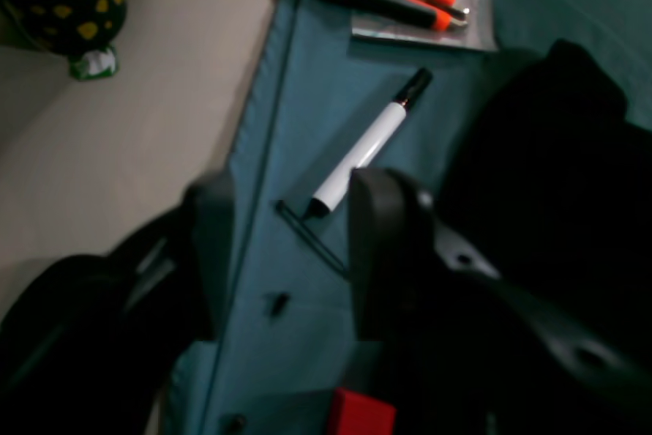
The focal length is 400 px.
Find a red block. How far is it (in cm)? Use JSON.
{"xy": [361, 425], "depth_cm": 22.2}
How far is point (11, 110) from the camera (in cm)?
26.4
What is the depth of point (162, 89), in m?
0.280
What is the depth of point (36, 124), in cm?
26.4
